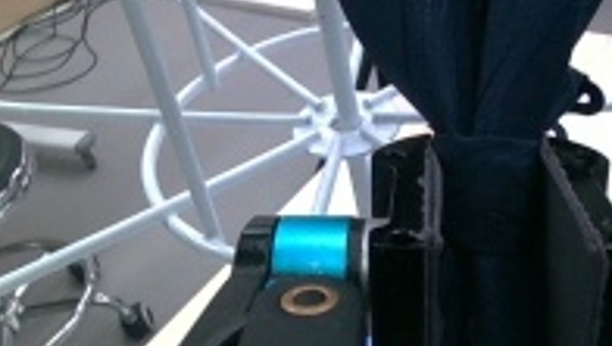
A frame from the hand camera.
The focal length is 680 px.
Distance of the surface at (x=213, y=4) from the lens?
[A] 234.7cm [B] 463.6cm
A
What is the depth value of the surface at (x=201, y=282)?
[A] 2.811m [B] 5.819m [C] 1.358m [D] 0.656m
C
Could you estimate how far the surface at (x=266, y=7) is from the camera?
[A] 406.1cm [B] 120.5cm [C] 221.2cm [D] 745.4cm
C
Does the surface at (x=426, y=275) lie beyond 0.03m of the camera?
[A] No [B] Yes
B
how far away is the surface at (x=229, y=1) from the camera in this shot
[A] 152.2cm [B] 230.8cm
B
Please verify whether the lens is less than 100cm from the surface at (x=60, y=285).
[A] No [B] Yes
A
